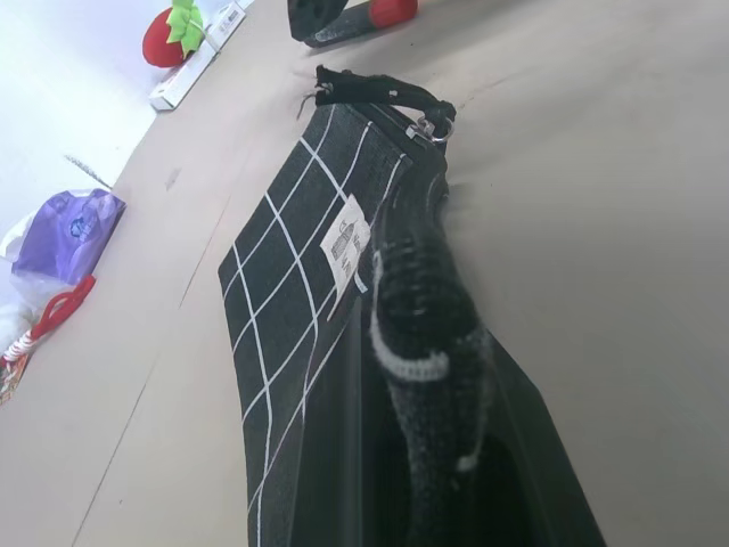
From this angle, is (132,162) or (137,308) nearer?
(137,308)

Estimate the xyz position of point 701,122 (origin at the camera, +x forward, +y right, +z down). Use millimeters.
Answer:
(116, 89, -40)

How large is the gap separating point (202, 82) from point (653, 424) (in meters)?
0.651

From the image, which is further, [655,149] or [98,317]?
[98,317]

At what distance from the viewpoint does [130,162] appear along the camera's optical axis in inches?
24.63

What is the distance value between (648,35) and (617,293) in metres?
0.095

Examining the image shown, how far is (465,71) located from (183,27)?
1.808 ft

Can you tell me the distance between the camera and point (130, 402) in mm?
253

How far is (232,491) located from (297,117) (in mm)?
241

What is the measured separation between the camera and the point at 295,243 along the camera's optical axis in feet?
0.639

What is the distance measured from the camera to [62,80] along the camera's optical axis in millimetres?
591

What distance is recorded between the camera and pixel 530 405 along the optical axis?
6.9 centimetres

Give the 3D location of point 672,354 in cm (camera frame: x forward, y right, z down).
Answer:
(9.3, 6.5, 1.7)

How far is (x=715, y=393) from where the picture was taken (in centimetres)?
8.5

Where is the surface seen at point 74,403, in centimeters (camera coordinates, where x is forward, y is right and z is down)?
(30.8, -20.0, 8.9)

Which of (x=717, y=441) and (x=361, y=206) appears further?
(x=361, y=206)

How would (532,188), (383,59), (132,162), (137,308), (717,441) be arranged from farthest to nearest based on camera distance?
(132,162), (137,308), (383,59), (532,188), (717,441)

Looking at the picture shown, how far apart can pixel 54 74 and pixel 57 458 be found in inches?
21.08

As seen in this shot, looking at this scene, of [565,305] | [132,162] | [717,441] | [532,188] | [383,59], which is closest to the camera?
[717,441]

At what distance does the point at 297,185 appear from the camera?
0.204 metres

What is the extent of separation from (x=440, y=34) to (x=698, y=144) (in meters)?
0.163

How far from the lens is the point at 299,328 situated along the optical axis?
171 mm

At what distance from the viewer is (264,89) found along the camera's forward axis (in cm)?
39.8
